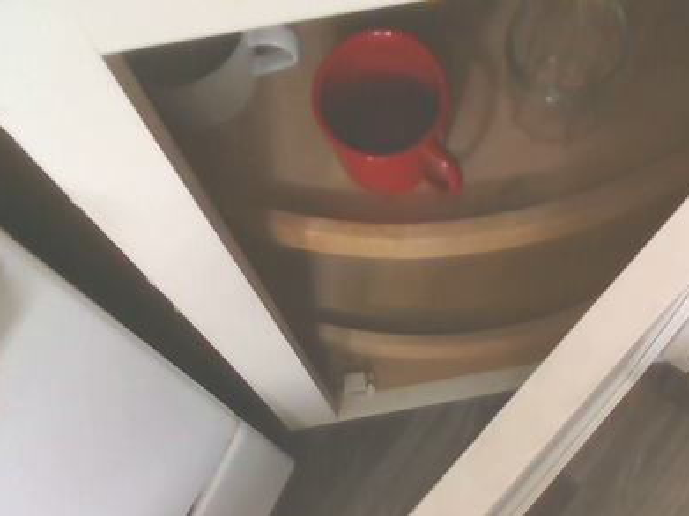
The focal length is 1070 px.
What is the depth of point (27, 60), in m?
0.377
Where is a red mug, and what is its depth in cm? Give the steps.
Position in the image: (379, 90)
Endpoints: (320, 124), (450, 105)
Apparent size = √((450 − 320)² + (124 − 105)²) = 131 px
Physical size ≈ 9.1 cm
Depth = focal length × physical size / apparent size = 1070 × 9.1 / 131 = 74.3 cm
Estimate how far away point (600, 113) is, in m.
0.754
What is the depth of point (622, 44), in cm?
73.8
